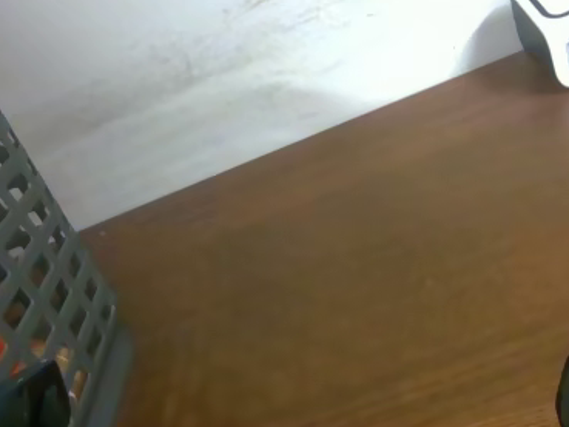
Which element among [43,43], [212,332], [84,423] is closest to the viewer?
[84,423]

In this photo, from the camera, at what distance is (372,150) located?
53.7 centimetres

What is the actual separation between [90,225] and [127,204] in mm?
64

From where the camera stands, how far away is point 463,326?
0.302 metres

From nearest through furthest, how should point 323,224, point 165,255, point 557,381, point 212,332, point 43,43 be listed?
point 557,381
point 212,332
point 323,224
point 165,255
point 43,43

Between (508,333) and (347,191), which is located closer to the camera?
(508,333)

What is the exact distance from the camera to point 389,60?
0.588 m

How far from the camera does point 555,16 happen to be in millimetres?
445

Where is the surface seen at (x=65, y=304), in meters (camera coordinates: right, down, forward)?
(-0.164, 0.068, 0.387)

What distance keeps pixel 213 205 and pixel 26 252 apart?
257mm

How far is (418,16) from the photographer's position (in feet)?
1.835

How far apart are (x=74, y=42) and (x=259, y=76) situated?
213 mm

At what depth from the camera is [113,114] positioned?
63.1 cm

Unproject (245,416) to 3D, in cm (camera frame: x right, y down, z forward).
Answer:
(-2.4, 13.0, 32.2)

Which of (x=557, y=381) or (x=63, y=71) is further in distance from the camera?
(x=63, y=71)

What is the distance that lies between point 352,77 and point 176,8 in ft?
0.707

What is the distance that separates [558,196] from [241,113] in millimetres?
391

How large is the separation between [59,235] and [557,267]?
0.366 metres

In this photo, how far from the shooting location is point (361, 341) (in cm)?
33.0

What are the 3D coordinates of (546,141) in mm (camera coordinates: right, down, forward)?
(225, -62, 413)

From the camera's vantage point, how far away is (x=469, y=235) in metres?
0.364

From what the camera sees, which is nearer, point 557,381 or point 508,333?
point 557,381

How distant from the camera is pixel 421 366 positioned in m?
0.294
